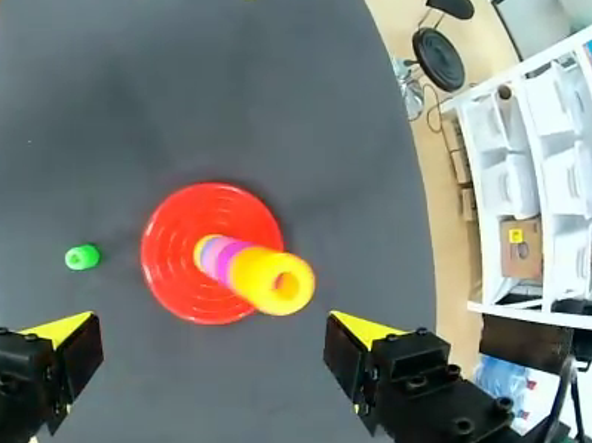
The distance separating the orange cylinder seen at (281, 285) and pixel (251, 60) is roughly 0.37 metres.
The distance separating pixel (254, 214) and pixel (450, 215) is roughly 1.43 metres.
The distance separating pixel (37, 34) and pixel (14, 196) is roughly 0.26 metres.
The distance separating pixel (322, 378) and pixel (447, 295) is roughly 1.32 metres.
